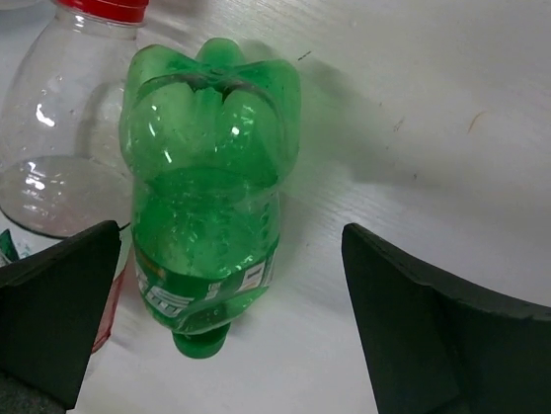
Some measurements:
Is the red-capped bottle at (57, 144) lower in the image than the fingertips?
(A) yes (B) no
(B)
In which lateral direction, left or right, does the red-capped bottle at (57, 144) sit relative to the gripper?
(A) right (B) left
(B)
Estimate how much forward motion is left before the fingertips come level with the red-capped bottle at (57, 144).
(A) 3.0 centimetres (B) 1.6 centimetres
(A)
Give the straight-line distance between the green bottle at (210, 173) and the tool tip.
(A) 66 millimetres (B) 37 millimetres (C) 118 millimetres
(B)
